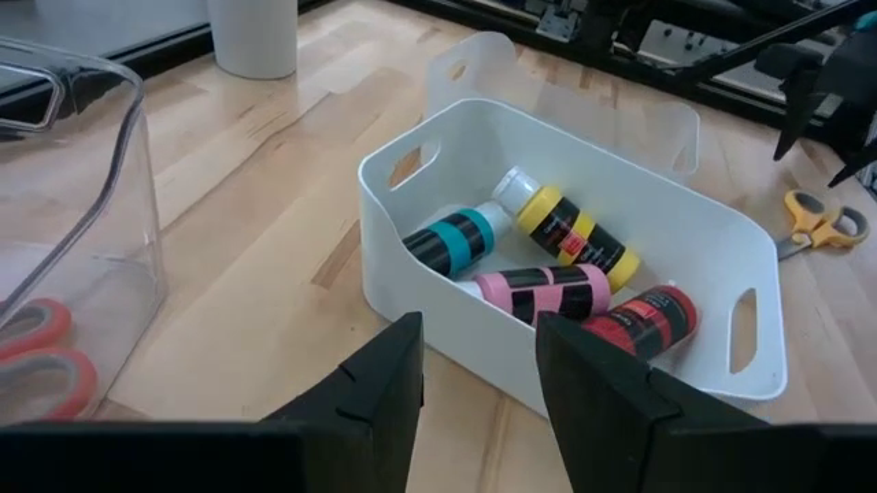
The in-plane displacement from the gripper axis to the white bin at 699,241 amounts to 14 centimeters to the right and 3 centimeters down.
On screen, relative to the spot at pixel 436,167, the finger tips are lower.
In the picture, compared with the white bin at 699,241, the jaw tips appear lower.
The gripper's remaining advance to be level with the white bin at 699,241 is 15 centimeters.
